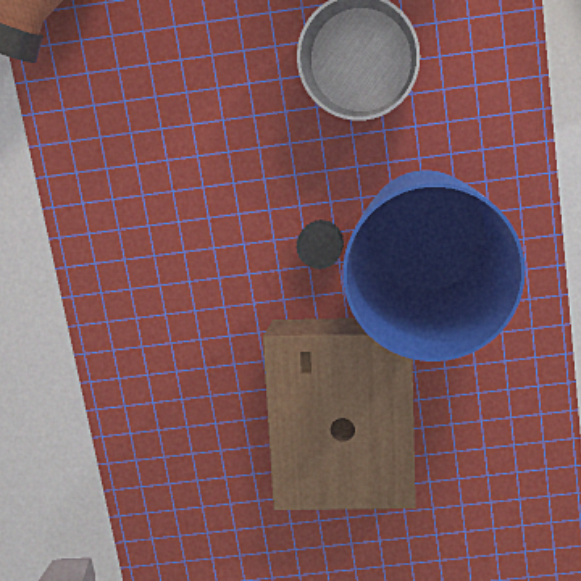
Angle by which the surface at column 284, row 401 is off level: 0 degrees
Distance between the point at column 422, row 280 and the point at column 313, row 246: 6 cm
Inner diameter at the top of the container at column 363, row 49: 5 cm
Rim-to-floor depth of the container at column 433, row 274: 11 cm
